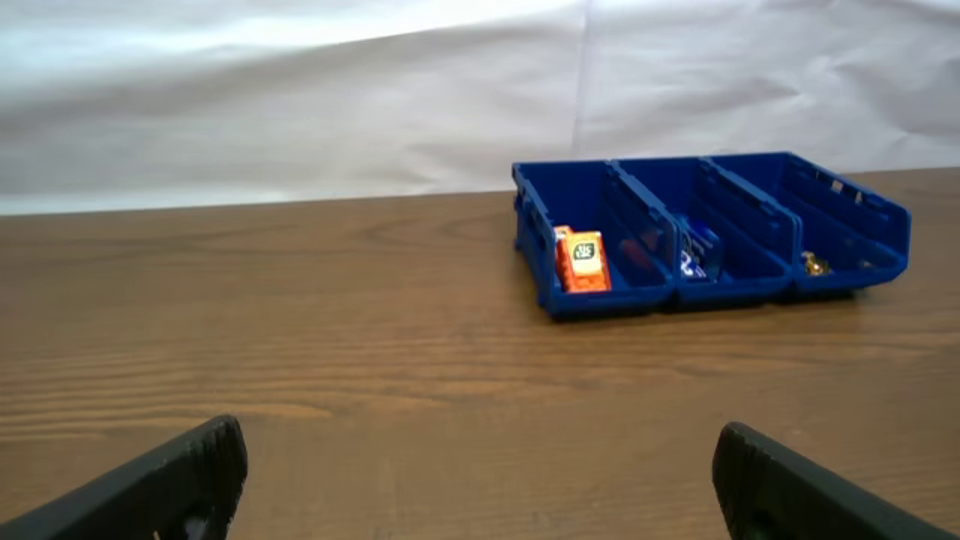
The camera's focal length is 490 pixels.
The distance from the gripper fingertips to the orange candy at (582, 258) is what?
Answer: The Euclidean distance from the gripper fingertips to the orange candy at (582, 258) is 0.320 metres.
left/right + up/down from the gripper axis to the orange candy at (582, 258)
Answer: Aligning the claw with the orange candy at (582, 258) in the gripper frame takes 0.074 metres right and 0.095 metres down.
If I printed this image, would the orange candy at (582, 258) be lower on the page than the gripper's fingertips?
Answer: No.
